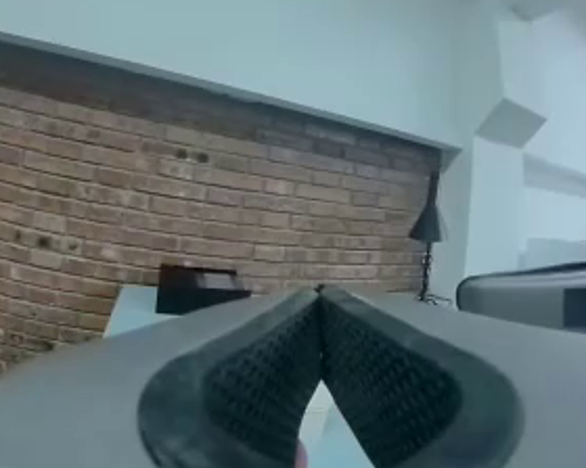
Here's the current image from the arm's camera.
In this image, pixel (446, 285) is behind pixel (84, 51) by roughly 63cm.
Subtracting the depth of pixel (111, 42) from that of pixel (325, 51) gives 23cm.
The camera's distance to pixel (327, 19) comes out to 95cm.
The distance between the lens and pixel (522, 3) is 97cm.
Pixel (170, 113) has a depth from the camera of 95cm.
The 3D distance between pixel (327, 19) and pixel (446, 285) comes to 122cm.
